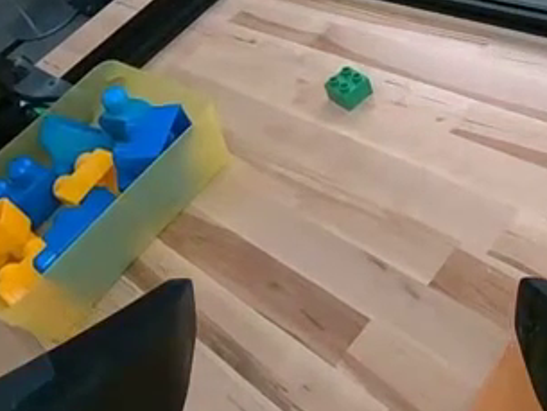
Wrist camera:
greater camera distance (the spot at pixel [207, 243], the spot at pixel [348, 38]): spot at pixel [348, 38]
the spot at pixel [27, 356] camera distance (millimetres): 515
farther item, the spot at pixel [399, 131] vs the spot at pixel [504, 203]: spot at pixel [399, 131]
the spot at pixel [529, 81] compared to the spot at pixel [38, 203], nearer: spot at pixel [529, 81]
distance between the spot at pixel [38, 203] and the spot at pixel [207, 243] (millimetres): 191
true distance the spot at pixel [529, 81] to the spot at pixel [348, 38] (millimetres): 205
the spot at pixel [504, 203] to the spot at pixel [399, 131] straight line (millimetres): 123
